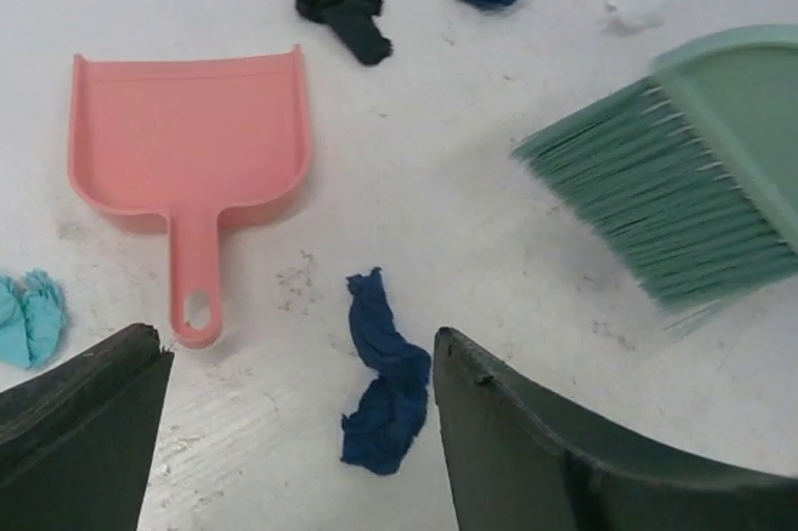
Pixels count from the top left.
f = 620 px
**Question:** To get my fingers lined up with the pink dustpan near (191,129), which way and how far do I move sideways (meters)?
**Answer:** Just about 0.076 m to the left.

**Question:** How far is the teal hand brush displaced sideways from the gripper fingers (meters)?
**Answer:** It's 0.158 m to the right.

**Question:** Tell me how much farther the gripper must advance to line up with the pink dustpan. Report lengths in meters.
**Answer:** About 0.232 m along the axis.

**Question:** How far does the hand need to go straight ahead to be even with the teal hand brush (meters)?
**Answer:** About 0.089 m.

